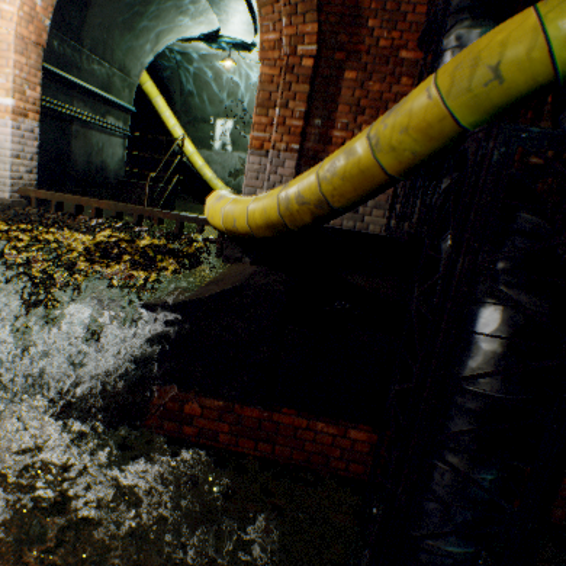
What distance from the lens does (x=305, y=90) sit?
5466 millimetres

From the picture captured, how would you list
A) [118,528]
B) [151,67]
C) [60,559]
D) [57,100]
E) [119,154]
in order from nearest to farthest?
[118,528] < [60,559] < [57,100] < [119,154] < [151,67]

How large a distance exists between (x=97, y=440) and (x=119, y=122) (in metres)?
8.55

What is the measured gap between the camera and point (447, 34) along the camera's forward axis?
175 inches

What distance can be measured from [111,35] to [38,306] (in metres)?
6.93

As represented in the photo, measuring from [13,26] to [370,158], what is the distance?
5.34 metres

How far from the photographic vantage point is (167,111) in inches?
568

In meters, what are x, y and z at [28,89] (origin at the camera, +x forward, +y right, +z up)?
(6.18, -3.50, 2.64)

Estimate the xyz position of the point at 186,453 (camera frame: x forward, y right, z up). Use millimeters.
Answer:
(3986, -866, -1516)

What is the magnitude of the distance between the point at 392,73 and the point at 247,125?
33.2ft

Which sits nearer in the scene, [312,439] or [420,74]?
[312,439]

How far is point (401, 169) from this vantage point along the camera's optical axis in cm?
304

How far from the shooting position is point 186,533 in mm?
4122

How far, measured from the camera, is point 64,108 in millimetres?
8092

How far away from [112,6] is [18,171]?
4.17 m

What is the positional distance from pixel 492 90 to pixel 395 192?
7.86 ft

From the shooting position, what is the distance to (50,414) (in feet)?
12.8

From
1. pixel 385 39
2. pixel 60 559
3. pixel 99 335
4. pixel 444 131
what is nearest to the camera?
pixel 444 131

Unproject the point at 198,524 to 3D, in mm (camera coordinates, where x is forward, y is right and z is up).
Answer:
(4098, -788, -2216)

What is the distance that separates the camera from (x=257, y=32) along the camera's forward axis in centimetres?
1135

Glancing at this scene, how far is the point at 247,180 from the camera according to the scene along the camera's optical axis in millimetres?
5834

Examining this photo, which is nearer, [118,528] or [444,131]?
[444,131]

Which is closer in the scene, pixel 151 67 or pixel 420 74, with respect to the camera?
pixel 420 74
